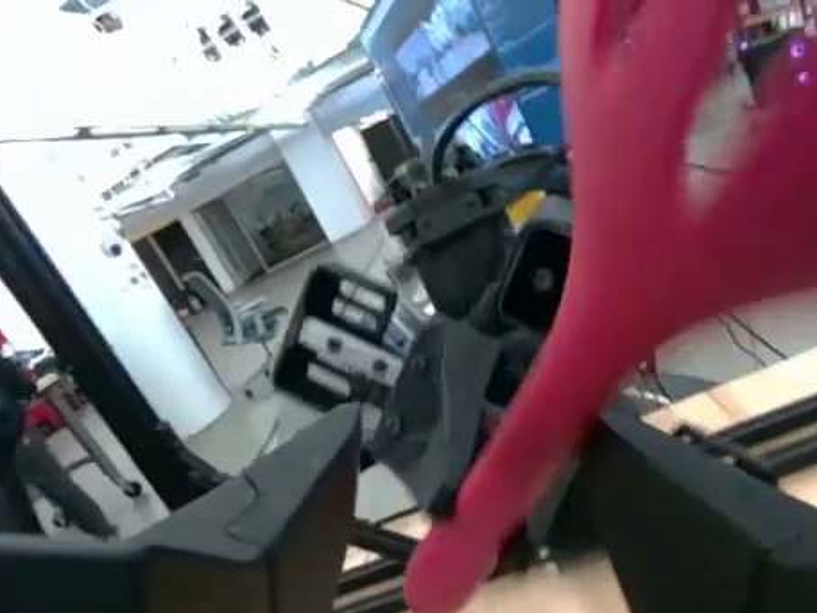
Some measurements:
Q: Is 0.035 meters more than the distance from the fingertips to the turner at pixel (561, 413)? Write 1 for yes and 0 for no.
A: 1
